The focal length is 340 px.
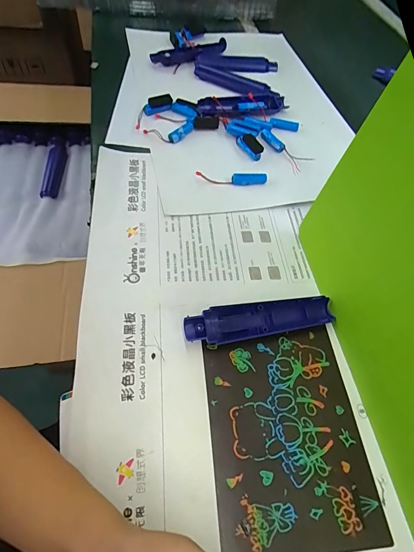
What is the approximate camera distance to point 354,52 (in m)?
1.04

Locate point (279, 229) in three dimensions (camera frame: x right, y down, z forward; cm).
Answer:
(9.8, -6.3, 46.5)

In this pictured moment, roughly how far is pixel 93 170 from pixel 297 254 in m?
0.31

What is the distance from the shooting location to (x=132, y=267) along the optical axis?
0.41 meters

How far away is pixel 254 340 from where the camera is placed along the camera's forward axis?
0.37 m

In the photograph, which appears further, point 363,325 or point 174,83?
point 174,83

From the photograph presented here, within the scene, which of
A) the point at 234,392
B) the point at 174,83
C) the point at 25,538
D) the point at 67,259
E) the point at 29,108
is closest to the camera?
the point at 25,538

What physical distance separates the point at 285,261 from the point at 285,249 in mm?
19

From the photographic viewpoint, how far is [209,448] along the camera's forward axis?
30.9cm

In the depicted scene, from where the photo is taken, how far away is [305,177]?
51.2cm

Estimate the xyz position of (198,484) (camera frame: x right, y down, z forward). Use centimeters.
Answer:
(-0.7, 17.8, 29.3)

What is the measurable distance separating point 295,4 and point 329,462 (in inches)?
37.13

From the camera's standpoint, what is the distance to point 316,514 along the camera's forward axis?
11.53 inches

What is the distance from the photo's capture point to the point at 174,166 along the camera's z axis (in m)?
0.51

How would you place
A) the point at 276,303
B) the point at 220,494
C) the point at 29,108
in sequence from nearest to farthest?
the point at 220,494 → the point at 276,303 → the point at 29,108

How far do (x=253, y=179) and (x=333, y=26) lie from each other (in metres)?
0.75

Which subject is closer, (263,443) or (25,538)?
(25,538)

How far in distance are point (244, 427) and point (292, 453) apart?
4.9 centimetres

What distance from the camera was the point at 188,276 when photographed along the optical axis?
0.41m

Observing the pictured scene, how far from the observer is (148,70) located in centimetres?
59.4

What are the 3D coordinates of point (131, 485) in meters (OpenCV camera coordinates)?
(-0.063, 0.177, 0.289)

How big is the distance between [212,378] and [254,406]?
0.159 ft

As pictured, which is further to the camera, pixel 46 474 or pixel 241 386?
pixel 241 386
